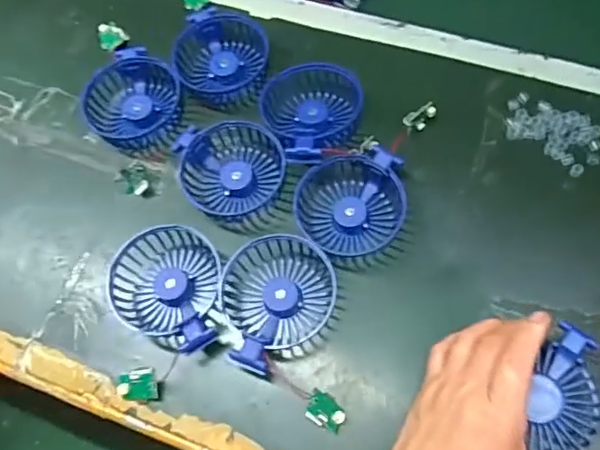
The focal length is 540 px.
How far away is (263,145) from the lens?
48.5 centimetres

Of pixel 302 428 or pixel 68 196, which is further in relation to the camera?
pixel 68 196

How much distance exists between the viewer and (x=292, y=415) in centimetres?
41.3

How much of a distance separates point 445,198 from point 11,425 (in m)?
1.03

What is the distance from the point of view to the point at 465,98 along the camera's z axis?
1.587 ft

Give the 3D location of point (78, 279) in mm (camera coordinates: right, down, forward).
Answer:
(-188, 47, 468)

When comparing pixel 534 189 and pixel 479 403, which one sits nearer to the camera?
pixel 479 403

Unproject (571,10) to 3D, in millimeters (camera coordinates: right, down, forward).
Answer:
(458, -361, 895)

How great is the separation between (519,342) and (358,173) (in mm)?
196

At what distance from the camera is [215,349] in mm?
440

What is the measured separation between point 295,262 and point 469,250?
14.2 centimetres

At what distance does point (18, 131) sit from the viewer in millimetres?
527

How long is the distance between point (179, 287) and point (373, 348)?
16.7 centimetres

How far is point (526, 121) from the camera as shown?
46.6cm

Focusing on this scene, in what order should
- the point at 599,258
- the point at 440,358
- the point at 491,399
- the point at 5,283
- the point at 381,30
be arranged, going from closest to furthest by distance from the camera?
the point at 491,399
the point at 440,358
the point at 599,258
the point at 5,283
the point at 381,30

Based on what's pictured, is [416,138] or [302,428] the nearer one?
[302,428]

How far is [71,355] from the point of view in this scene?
0.44 metres

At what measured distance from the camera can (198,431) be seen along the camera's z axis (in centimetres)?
40.8

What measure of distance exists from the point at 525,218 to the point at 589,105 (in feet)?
0.40

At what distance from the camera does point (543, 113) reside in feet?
1.52

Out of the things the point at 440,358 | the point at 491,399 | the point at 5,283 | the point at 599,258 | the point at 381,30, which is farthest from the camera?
the point at 381,30

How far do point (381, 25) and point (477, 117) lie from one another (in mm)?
144

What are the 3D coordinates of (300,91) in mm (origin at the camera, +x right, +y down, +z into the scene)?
(1, -122, 495)
